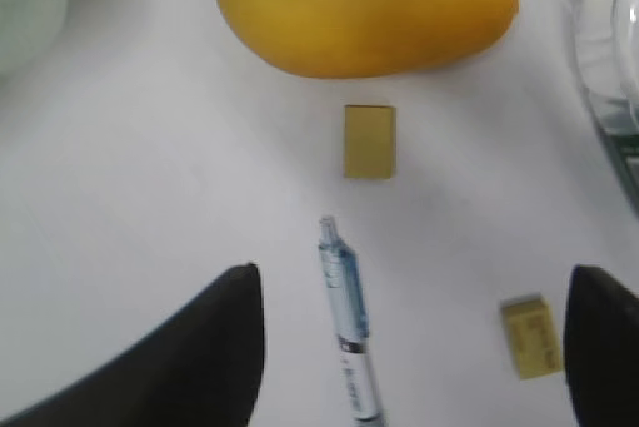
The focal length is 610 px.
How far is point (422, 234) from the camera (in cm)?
29.0
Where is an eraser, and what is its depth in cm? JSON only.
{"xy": [368, 123], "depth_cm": 26.9}
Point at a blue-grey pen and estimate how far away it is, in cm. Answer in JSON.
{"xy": [340, 264], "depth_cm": 28.1}
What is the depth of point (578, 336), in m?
0.112
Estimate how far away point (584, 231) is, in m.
0.297
